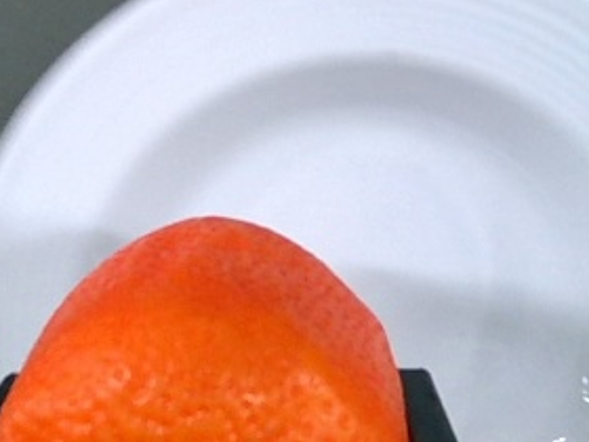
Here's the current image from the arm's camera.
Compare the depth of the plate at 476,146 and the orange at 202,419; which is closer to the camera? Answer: the orange
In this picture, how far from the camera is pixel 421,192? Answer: approx. 0.237 m
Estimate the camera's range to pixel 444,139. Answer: approx. 0.229 m
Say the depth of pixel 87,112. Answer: approx. 0.211 m
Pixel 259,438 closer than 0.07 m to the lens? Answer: nope
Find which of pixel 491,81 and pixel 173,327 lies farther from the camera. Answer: pixel 491,81
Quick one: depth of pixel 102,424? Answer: approx. 0.119 m
